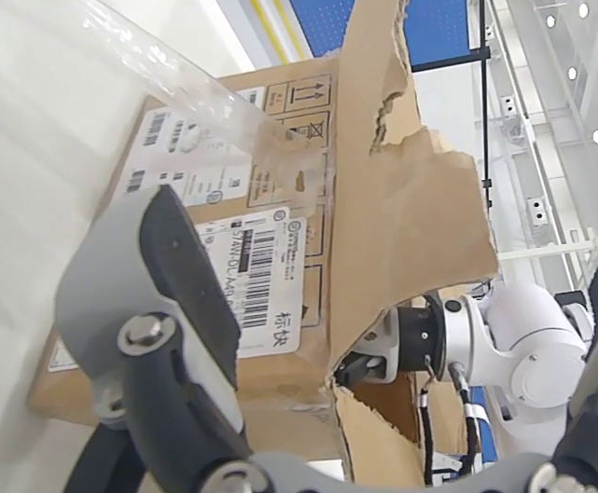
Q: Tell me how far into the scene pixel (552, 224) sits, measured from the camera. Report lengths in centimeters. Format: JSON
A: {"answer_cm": 609.8}
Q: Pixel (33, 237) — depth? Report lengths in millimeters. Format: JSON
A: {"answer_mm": 279}
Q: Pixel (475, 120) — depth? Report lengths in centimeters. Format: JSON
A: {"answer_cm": 299.0}
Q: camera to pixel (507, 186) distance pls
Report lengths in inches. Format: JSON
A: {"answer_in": 251.2}
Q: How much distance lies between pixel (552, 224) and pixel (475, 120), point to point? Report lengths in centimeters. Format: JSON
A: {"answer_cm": 404.3}
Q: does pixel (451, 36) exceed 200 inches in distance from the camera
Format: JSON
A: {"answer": false}
